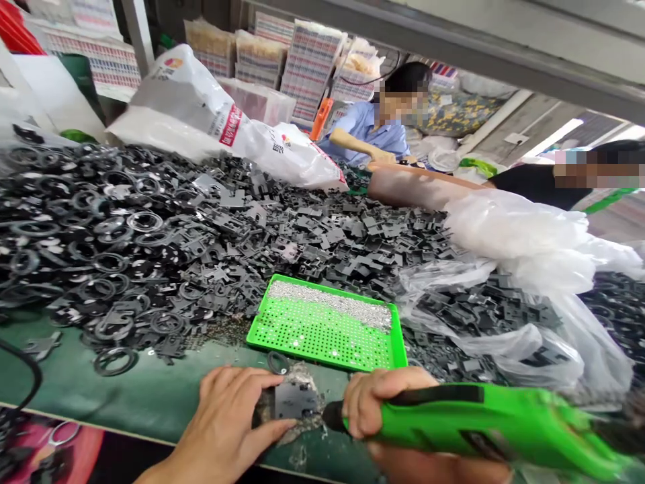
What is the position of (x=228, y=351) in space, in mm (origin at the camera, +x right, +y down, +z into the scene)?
(-138, 211, 300)

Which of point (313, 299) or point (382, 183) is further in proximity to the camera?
point (382, 183)

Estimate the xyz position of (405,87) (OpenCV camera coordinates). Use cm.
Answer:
(34.4, -86.4, 93.1)

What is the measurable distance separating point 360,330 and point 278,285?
0.18 meters

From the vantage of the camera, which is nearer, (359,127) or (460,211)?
(460,211)

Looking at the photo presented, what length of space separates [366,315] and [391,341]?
0.07 metres

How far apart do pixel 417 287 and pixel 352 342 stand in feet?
0.58

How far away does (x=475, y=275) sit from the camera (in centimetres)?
44.9

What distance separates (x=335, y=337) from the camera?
36.6cm

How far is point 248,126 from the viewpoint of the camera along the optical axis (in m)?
0.49

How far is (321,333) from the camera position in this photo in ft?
1.19

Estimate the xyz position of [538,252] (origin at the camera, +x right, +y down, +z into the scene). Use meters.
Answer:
(0.388, 0.023, 0.451)

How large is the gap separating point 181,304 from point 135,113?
20.56 inches

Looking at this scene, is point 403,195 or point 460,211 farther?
point 403,195

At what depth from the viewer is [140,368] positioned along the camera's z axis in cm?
24.8

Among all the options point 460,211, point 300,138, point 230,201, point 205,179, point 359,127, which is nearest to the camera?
point 230,201

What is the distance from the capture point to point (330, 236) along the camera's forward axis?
428mm

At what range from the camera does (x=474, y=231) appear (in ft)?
1.63

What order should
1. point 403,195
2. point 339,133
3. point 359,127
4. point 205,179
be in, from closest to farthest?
point 205,179 < point 403,195 < point 339,133 < point 359,127

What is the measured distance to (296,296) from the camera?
1.293 feet

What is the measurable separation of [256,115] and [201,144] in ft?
5.54

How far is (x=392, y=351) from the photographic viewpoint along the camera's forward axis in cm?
38.6

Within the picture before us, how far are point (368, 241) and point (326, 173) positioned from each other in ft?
1.20
